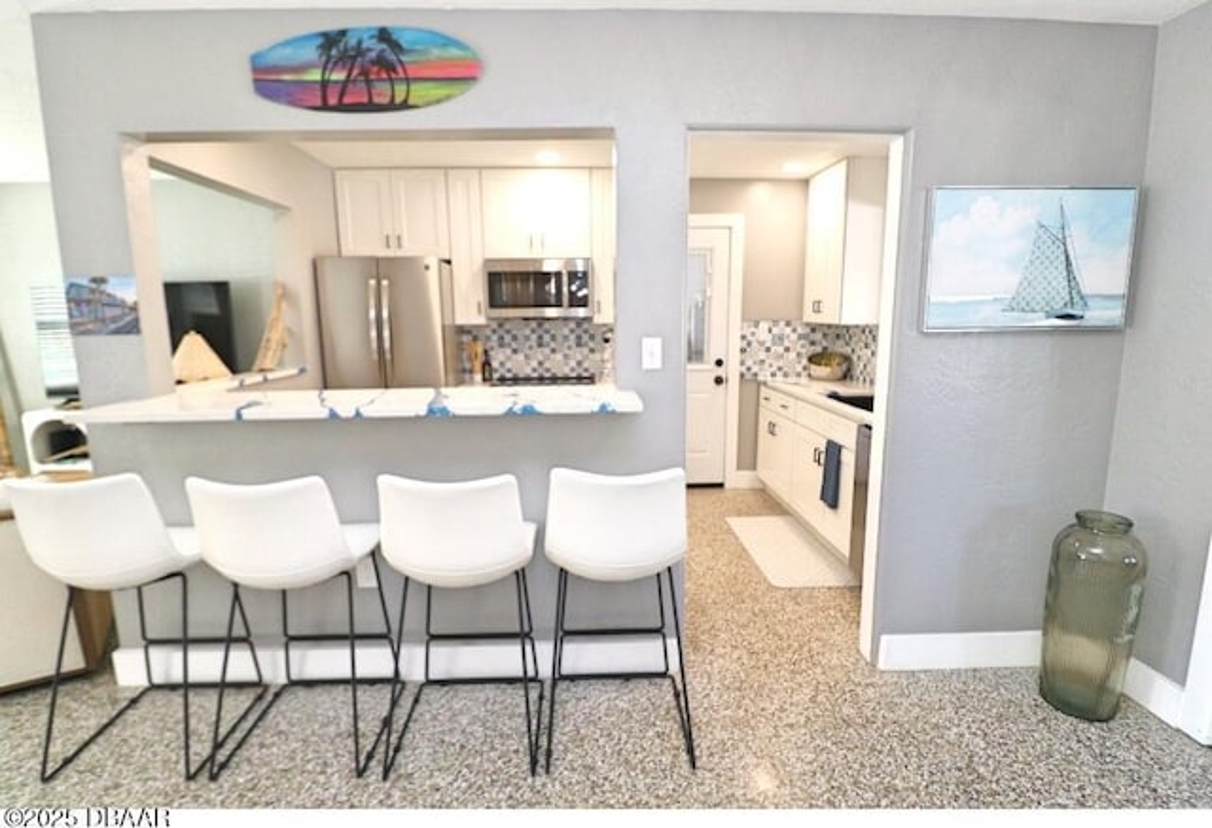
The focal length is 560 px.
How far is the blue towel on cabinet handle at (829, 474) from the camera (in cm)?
315.8
